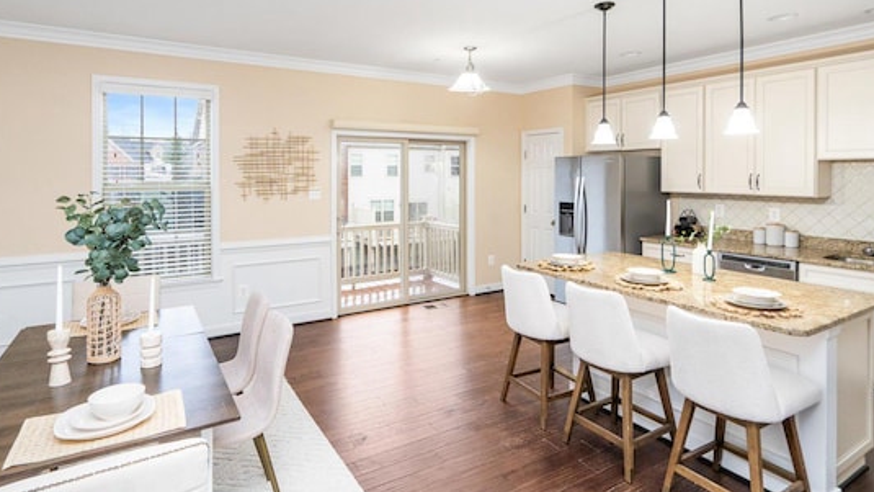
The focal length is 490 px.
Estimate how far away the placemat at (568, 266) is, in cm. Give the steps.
Opposite edges: (537, 265), (594, 268)
Actual size ≈ 37.6 cm
Size in the image = √((594 − 537)² + (268 − 265)²) = 57 px
Distance from the camera = focal length × actual size / size in the image = 490 × 37.6 / 57 = 323.2 cm
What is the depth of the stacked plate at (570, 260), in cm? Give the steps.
Opposite edges: (549, 259), (587, 262)
Actual size ≈ 26.4 cm
Size in the image = √((587 − 549)² + (262 − 259)²) = 38 px
Distance from the camera = focal length × actual size / size in the image = 490 × 26.4 / 38 = 340.4 cm
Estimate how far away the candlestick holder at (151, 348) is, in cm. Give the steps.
Opposite edges: (151, 329), (151, 369)
Actual size ≈ 16.6 cm
Size in the image = 369 − 329 = 40 px
Distance from the camera = focal length × actual size / size in the image = 490 × 16.6 / 40 = 203.4 cm
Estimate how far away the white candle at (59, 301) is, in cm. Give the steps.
Opposite edges: (60, 264), (60, 330)
Actual size ≈ 26.4 cm
Size in the image = 330 − 264 = 66 px
Distance from the camera = focal length × actual size / size in the image = 490 × 26.4 / 66 = 196.0 cm
